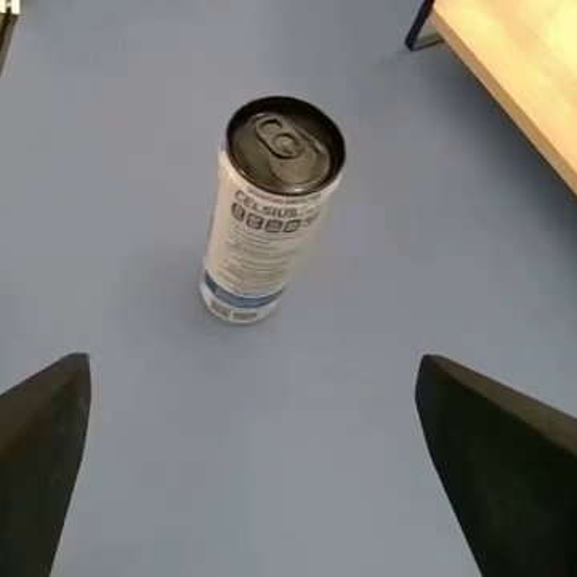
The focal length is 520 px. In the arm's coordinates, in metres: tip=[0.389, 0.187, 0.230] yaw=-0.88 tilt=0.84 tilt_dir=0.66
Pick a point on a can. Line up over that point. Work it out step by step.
Can: pixel (281, 151)
Going straight down, the gripper lands at: (215, 495)
Gap right in the image ≈ 0.022 m
Gap up in the image ≈ 0.126 m
Image right, in the arm's axes = (cos(yaw), sin(yaw)) = (cos(-0.88), sin(-0.88)) = (0.637, -0.771)
Image up, in the arm's axes = (-sin(yaw), cos(yaw)) = (0.771, 0.637)
Move = gap right × image right + gap up × image up = 0.022 × (0.637, -0.771) + 0.126 × (0.771, 0.637) = (0.111, 0.063) m
Goal = tip + move = (0.389, 0.187) + (0.111, 0.063) = (0.500, 0.250) m
Distance to move = √(0.111² + 0.063²) = 0.128 m
Lined up already (within 0.02 m)? 0.128 ≥ 0.02, so no
